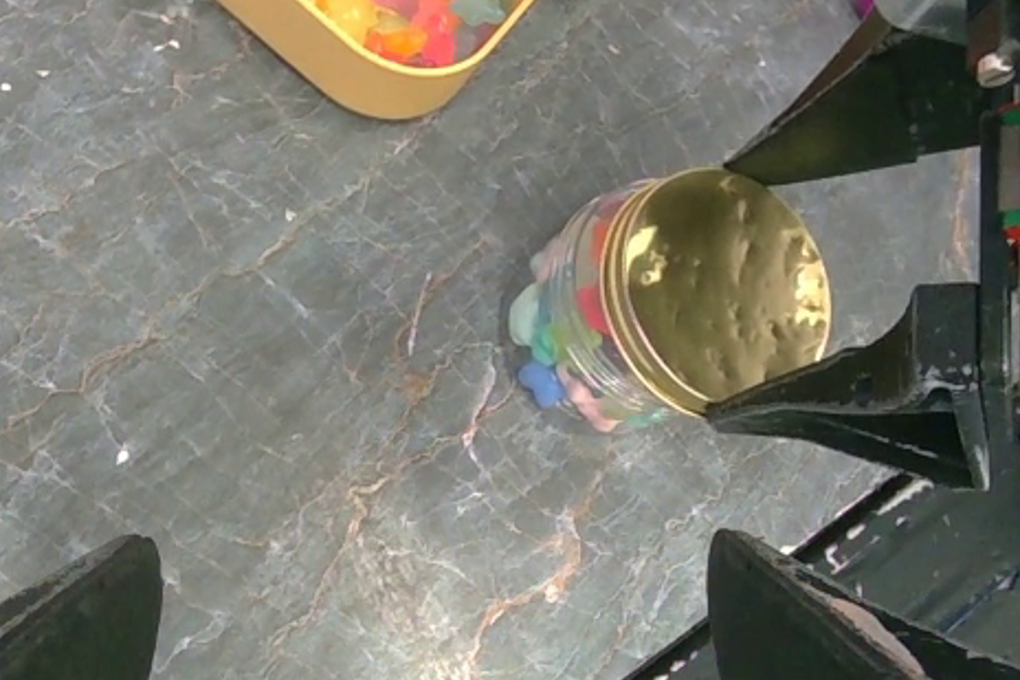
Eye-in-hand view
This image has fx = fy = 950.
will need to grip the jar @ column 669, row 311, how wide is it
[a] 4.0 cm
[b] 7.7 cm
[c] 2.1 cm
b
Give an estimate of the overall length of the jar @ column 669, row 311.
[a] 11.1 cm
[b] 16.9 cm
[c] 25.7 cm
a
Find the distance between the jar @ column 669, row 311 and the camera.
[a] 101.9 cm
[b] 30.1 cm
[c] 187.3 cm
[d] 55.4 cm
b
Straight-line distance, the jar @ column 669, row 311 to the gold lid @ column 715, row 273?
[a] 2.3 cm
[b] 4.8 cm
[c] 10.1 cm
a
